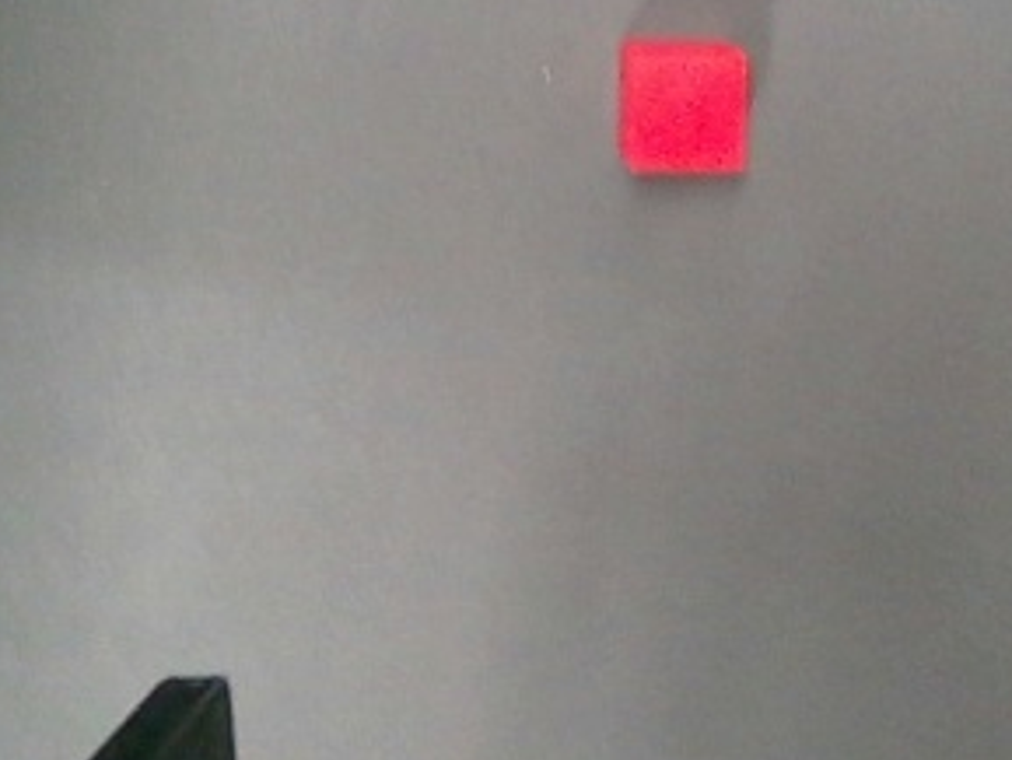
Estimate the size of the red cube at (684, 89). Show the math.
Physical span: about 3.9 cm
Opposite edges: (684, 43), (684, 173)
Span in the image = 173 - 43 = 130 px
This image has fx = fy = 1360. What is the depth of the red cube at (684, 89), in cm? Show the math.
Distance = focal length * physical span / span in the image = 1360 * 3.9 / 130 = 40.8 cm
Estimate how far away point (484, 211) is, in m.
0.44
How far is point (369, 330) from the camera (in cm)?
44.4
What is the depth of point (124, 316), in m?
0.43
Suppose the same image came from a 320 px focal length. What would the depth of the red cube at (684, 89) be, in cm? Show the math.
Distance = focal length * physical span / span in the image = 320 * 3.9 / 130 = 9.6 cm
